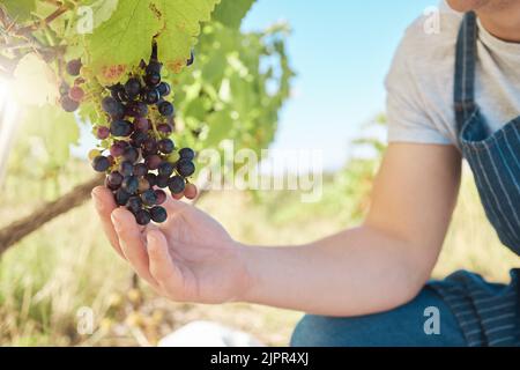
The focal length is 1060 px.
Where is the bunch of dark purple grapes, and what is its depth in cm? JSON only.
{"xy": [143, 146], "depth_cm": 104.9}
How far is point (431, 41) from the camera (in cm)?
148.6
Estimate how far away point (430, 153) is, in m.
1.47
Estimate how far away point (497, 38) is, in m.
1.40
